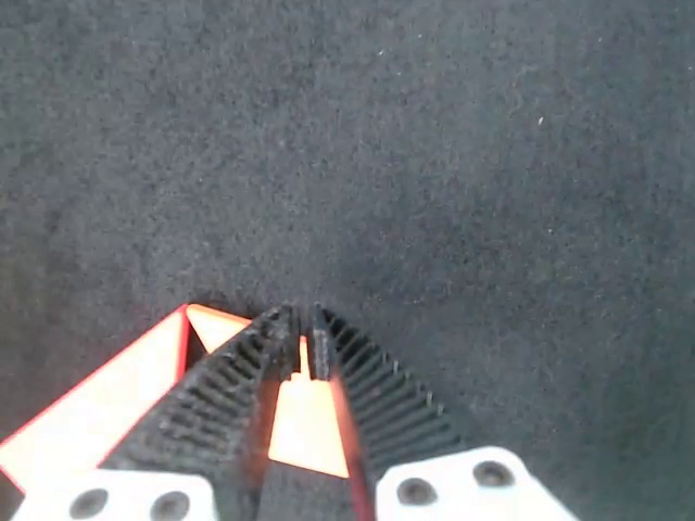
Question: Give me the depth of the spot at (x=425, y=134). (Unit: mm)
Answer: Maybe 137mm.

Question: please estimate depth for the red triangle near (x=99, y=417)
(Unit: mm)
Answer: Depth: 134mm.

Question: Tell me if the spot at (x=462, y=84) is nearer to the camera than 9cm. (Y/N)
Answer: N.

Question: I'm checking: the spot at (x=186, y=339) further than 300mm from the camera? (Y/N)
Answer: N.

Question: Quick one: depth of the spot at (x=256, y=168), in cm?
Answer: 13.7cm.

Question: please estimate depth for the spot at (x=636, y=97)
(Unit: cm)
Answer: Roughly 13.8cm.

